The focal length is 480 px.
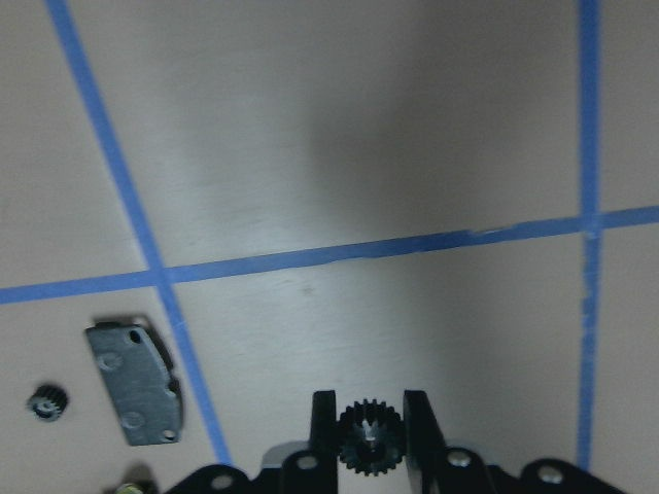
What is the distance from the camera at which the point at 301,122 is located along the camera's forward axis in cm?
23.9

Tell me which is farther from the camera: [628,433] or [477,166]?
[628,433]

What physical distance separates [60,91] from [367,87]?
151 mm

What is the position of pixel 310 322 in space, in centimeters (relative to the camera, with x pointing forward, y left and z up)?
(28.4, 1.3, -4.4)

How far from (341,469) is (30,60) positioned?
0.306 metres

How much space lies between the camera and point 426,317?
28.2 cm

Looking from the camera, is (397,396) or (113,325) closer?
(113,325)

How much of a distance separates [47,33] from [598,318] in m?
0.329

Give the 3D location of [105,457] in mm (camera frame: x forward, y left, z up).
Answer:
(328, 156, -144)

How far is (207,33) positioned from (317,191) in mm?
92

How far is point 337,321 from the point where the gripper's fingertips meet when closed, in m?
0.125

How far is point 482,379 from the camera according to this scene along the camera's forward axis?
0.299 metres

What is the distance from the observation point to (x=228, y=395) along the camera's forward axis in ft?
1.004

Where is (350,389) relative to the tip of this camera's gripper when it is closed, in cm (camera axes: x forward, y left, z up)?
(14.3, 0.1, -3.2)

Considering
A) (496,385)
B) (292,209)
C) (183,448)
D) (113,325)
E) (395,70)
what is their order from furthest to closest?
(183,448) → (496,385) → (113,325) → (292,209) → (395,70)

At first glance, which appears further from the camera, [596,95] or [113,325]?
[113,325]

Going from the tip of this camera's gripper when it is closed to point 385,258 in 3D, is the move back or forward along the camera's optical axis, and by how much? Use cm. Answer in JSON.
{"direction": "forward", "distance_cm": 10.7}

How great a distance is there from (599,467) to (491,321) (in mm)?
147

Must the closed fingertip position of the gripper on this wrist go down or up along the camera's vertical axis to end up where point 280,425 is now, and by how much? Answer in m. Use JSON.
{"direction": "down", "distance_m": 0.059}

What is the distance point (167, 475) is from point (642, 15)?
1.276ft

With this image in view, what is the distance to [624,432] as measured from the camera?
1.032 ft

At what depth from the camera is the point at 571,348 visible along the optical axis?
0.289 meters

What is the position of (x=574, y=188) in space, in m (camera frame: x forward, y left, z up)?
(0.251, -0.127, 0.032)

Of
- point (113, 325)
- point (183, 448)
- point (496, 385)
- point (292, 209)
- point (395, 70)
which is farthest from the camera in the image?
point (183, 448)

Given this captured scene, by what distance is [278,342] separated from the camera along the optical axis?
0.951 ft

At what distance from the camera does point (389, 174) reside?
24.9 cm

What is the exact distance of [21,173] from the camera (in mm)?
251
